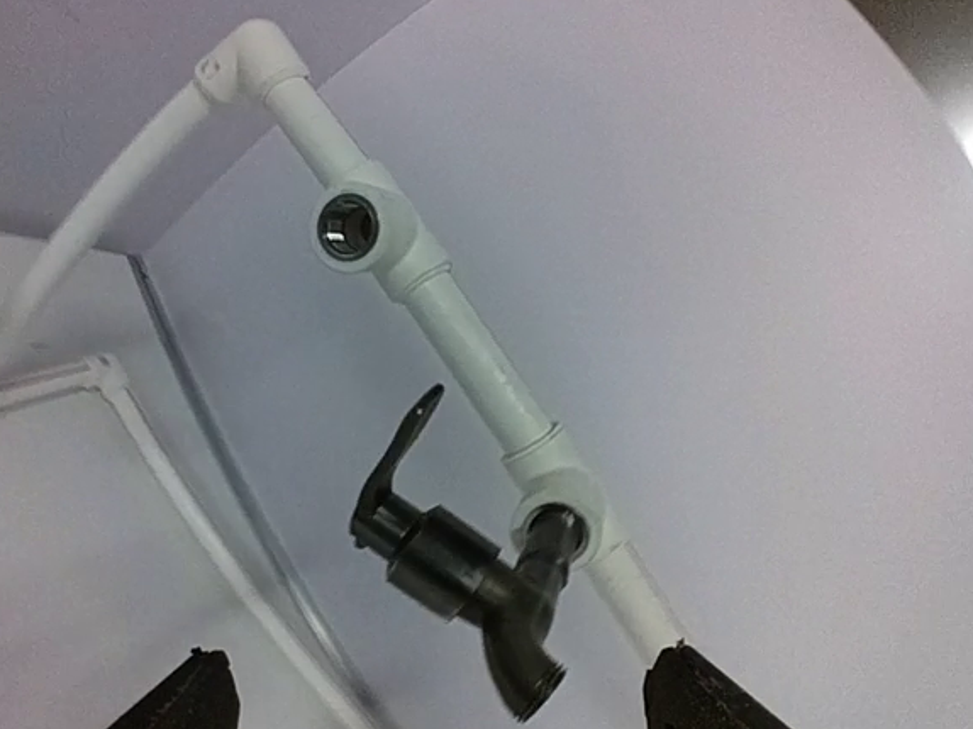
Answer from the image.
What's the remaining forward stroke to the black faucet?
6.3cm
